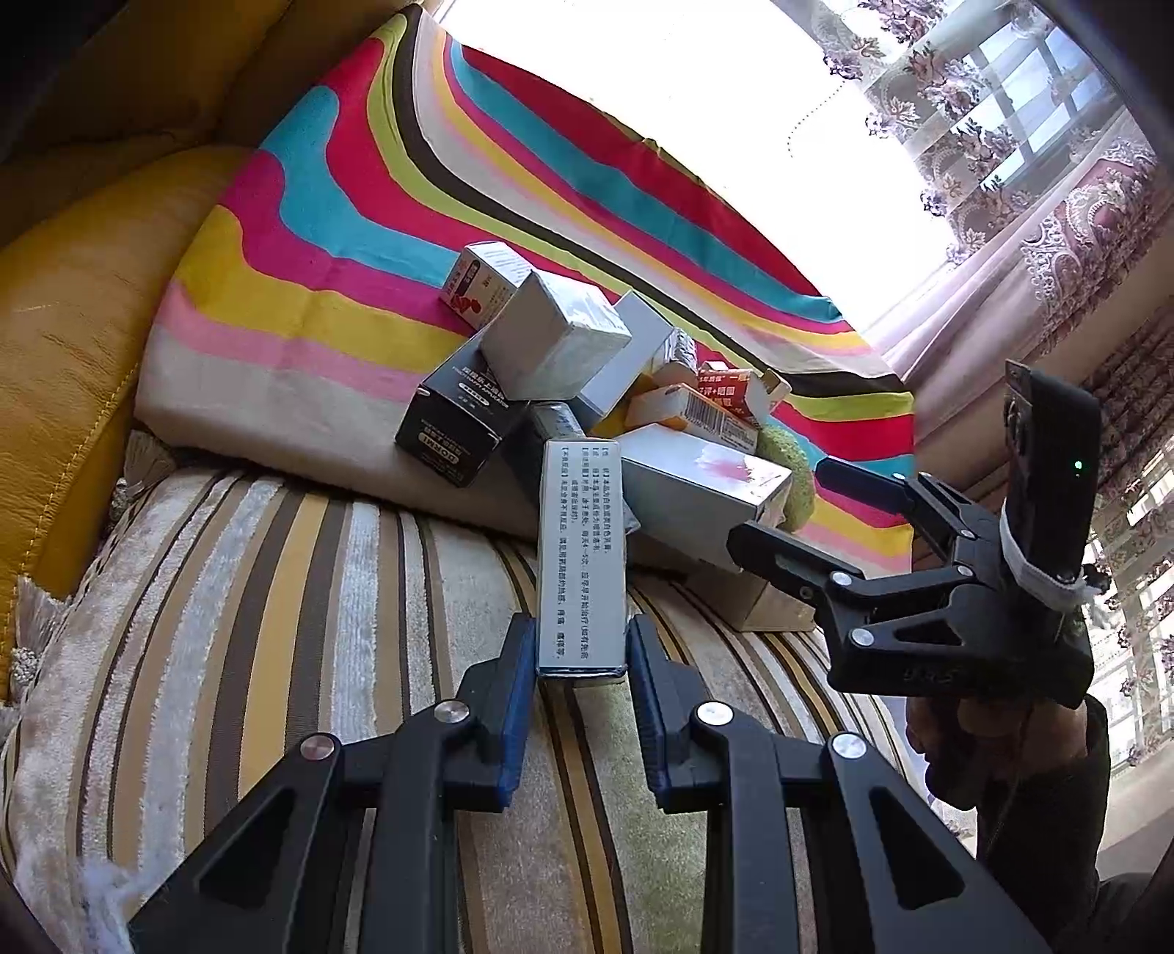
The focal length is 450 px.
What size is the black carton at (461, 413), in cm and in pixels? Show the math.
Physical span ~ 4.6 cm
Edges: (422, 461), (493, 375)
Span in the image = sqrt((493 - 422)**2 + (461 - 375)**2) = 112 px
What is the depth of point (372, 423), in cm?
18.0
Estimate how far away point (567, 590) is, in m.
0.119
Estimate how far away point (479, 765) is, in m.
0.069
